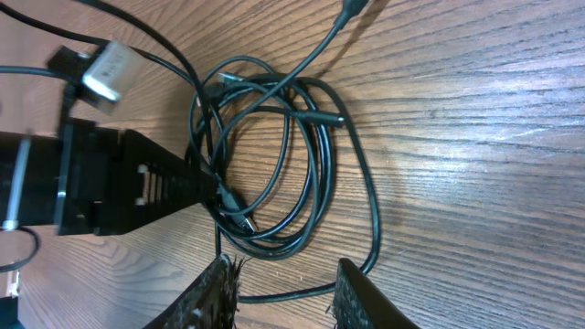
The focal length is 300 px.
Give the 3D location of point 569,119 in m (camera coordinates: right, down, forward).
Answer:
(0.123, -0.019, 0.129)

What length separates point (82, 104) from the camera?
0.47 m

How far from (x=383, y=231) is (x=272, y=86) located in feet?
0.42

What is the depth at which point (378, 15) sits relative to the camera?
0.18 meters

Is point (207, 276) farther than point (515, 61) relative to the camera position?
No

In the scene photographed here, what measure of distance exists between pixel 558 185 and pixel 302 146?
14.0 cm

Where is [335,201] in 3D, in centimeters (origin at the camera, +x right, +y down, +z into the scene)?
(3.0, 2.6, 19.8)

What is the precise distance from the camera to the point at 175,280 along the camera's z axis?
1.009 ft

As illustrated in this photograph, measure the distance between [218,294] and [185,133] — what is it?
9.99 inches

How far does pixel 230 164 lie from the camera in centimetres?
25.8

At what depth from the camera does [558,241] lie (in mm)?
131

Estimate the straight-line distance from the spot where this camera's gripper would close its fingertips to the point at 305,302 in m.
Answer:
0.13

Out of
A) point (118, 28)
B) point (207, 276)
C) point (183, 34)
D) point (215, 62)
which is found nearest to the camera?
point (207, 276)

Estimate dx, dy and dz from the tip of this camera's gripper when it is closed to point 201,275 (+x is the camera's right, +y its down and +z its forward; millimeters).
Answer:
(-23, -6, -18)

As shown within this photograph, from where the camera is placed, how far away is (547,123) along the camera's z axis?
0.13 meters

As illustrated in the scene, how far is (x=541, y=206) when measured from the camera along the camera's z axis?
135mm

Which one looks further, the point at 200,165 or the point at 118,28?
the point at 118,28

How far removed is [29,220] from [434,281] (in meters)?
0.23

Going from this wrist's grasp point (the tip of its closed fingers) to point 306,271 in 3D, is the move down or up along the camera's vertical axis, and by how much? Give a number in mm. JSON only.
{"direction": "down", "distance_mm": 43}

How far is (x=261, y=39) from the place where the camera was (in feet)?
0.78

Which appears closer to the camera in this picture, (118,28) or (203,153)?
(203,153)

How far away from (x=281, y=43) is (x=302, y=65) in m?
0.05

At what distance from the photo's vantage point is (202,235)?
281mm

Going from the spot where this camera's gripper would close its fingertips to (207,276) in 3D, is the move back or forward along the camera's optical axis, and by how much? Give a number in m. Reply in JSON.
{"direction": "back", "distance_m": 0.019}

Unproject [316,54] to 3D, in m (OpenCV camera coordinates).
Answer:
(0.017, -0.069, 0.189)

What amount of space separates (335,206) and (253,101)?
0.357ft

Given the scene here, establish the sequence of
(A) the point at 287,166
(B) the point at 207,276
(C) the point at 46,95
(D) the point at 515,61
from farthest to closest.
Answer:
(C) the point at 46,95
(A) the point at 287,166
(D) the point at 515,61
(B) the point at 207,276
